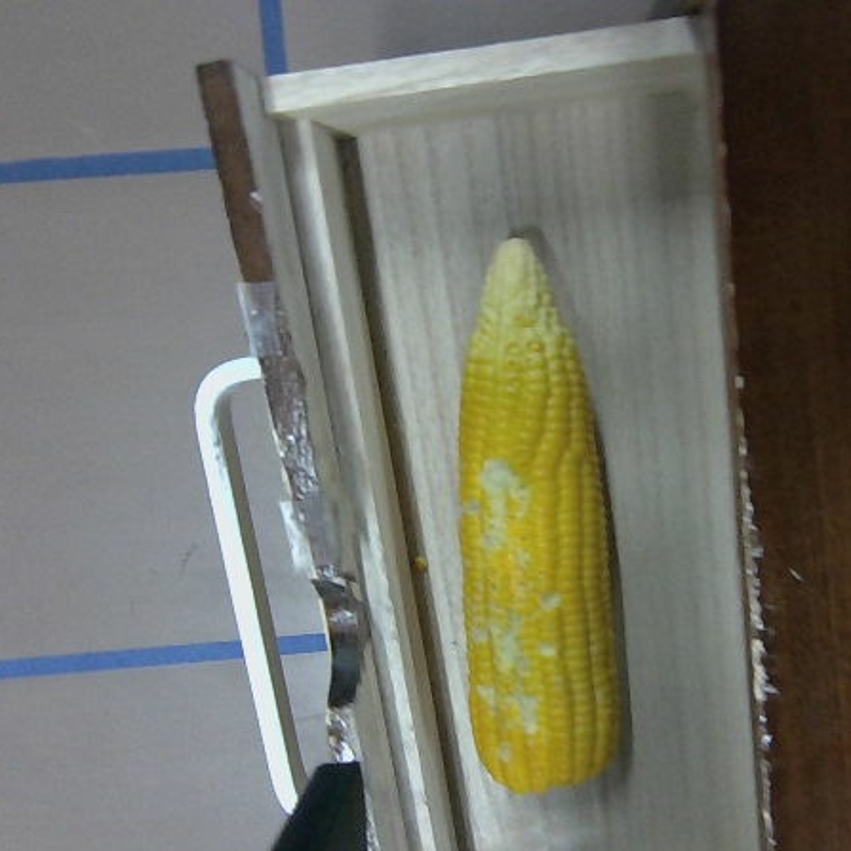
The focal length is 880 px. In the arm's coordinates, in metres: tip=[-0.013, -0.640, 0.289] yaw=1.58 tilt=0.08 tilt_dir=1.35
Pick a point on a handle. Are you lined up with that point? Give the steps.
Handle: pixel (214, 400)
Going straight down, the gripper lands at: (569, 583)
Offset right in the picture ≈ -0.112 m
Offset up in the picture ≈ 0.062 m
Picture right, in the arm's axes = (cos(yaw), sin(yaw)) = (cos(1.58), sin(1.58)) = (-0.009, 1.000)
Picture up, in the arm's axes = (-sin(yaw), cos(yaw)) = (-1.000, -0.009)
Move = offset right × picture right + offset up × picture up = -0.112 × (-0.009, 1.000) + 0.062 × (-1.000, -0.009) = (-0.061, -0.113) m
Goal = tip + move = (-0.013, -0.640) + (-0.061, -0.113) = (-0.074, -0.753) m
Distance to move = √((-0.061)² + (-0.113)²) = 0.128 m
Lined up (within 0.02 m)? 0.128 ≥ 0.02, so no
